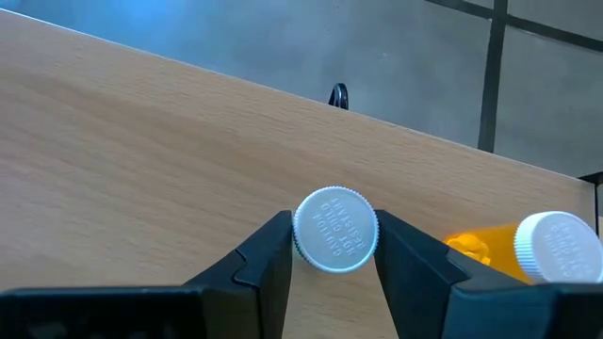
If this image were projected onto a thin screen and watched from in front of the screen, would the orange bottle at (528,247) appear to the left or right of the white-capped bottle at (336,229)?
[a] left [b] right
b
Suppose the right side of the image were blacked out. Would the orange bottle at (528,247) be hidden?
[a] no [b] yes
b
